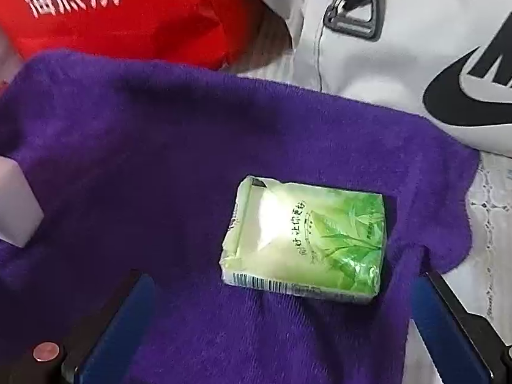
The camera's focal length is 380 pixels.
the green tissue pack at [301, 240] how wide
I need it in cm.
roughly 7.6 cm
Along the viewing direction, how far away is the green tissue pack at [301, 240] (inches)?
roughly 6.9 in
